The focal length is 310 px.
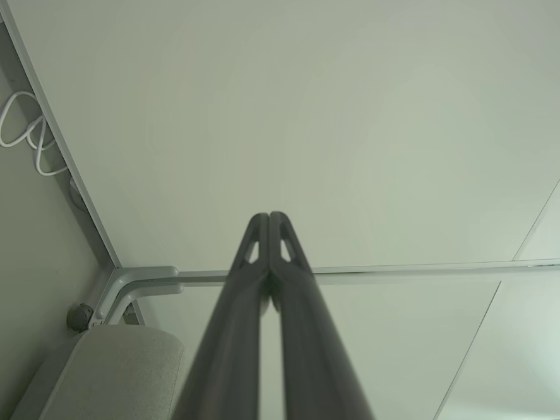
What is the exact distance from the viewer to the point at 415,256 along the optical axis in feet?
2.79

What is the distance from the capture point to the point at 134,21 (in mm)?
540

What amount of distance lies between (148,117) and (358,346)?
93.9 cm

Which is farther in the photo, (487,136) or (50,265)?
(50,265)

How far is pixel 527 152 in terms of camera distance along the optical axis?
0.66 m

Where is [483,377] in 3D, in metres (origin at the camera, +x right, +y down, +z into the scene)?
(0.766, 0.629, 1.157)

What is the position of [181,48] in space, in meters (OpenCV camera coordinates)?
(-0.186, -0.306, 0.569)

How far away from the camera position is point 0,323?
58.8 cm

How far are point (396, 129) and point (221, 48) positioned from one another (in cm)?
38.7

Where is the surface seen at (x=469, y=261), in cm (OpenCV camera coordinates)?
(52.5, 14.3, 85.8)

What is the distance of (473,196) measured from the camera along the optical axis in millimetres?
731

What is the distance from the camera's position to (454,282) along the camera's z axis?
2.808 ft

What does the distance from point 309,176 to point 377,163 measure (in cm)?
15.5

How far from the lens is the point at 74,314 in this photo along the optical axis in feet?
2.61

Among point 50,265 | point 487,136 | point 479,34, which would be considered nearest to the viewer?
point 479,34

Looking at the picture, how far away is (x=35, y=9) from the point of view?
0.52 meters

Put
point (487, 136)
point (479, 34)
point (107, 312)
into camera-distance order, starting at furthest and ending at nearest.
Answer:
point (107, 312) → point (487, 136) → point (479, 34)

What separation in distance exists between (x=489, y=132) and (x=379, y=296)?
1.664ft

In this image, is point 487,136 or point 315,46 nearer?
point 315,46

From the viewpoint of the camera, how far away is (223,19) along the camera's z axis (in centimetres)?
54.2

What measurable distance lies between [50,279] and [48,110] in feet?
1.30

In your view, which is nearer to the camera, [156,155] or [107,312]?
[156,155]

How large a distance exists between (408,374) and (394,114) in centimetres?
98.0
